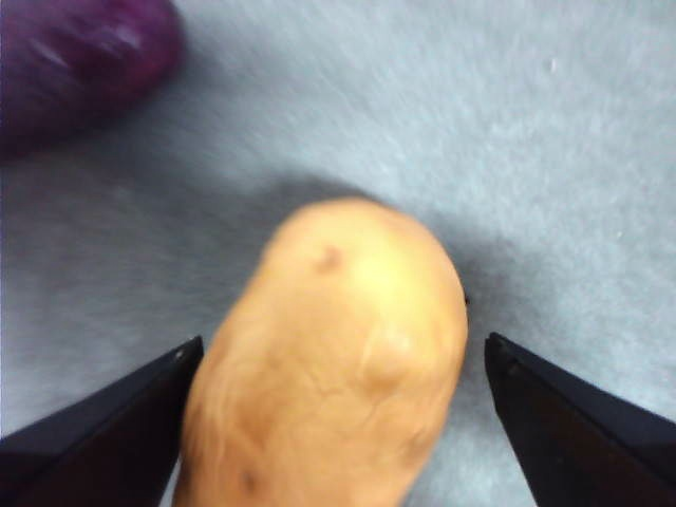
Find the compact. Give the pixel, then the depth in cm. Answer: I can't see the compact here.
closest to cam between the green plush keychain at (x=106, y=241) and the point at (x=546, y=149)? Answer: I can't find the green plush keychain in this picture.
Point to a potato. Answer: (x=329, y=358)
